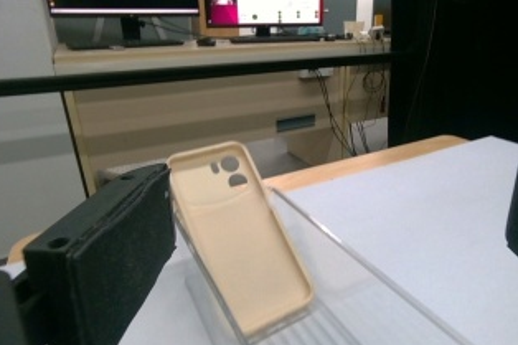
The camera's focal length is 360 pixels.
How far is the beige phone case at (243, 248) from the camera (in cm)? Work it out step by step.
Physical size ≈ 16.8 cm
Edges: (197, 151), (278, 320)
Size in the image = √((278 - 197)² + (320 - 151)²) = 187 px
Distance from the camera = focal length · physical size / size in the image = 360 · 16.8 / 187 = 32.3 cm
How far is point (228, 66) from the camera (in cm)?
113.4
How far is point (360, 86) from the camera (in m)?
1.840
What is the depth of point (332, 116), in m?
1.815
